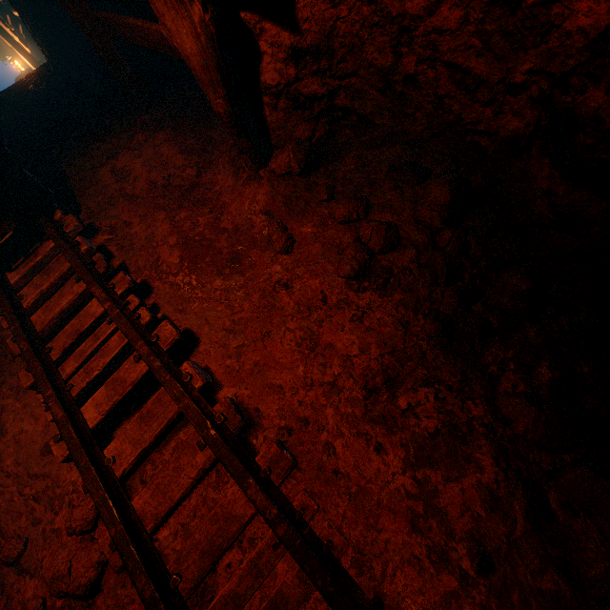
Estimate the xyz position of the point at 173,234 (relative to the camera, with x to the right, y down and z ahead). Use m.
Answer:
(-1.28, -0.69, 2.99)

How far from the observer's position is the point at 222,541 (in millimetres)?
1646

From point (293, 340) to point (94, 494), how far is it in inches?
59.9

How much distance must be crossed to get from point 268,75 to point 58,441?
9.85 feet

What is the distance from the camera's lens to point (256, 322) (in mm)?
2350

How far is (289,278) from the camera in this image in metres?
2.41

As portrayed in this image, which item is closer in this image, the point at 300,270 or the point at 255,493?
the point at 255,493

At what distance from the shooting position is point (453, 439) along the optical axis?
1620 mm

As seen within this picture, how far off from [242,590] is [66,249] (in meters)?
3.04

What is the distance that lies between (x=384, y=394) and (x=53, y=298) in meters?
2.97

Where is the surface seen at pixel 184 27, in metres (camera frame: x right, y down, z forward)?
(-0.73, -1.69, 1.85)

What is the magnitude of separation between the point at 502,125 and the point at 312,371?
1.92 meters

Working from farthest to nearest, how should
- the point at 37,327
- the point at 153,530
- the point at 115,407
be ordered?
the point at 37,327, the point at 115,407, the point at 153,530

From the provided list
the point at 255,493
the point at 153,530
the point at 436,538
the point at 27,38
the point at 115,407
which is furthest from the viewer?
the point at 27,38

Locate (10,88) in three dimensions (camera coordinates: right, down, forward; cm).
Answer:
(-566, -417, 587)

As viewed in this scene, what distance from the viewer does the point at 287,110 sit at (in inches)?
96.7

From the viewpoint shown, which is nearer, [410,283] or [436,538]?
[436,538]

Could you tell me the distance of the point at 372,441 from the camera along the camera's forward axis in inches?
66.4

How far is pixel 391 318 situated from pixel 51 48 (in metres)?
7.86

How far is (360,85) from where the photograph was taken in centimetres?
224

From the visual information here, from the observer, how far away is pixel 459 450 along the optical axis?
1584mm

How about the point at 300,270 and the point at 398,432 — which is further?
the point at 300,270

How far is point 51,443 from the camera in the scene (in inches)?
85.5
